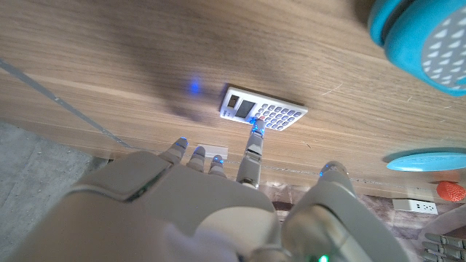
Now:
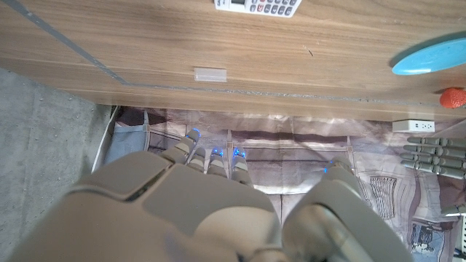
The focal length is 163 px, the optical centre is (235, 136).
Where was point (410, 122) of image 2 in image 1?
[410, 202]
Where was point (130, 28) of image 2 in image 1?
[144, 115]
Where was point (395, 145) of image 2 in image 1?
[399, 226]
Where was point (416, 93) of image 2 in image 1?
[412, 181]
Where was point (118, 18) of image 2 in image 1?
[134, 108]
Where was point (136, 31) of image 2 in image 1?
[149, 117]
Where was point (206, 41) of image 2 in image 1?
[212, 129]
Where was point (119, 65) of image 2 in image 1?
[126, 134]
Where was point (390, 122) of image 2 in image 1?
[390, 199]
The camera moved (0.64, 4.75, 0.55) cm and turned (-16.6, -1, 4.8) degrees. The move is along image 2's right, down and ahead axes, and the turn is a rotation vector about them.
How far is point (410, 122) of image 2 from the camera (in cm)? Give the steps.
Same point in image 1: (410, 202)
Lens distortion: small, but non-square pixels can throw off triangulation
Estimated depth ≈ 73.3 cm
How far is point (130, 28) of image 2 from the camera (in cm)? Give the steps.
Same point in image 1: (144, 115)
Lens distortion: small, but non-square pixels can throw off triangulation
Estimated depth ≈ 21.2 cm
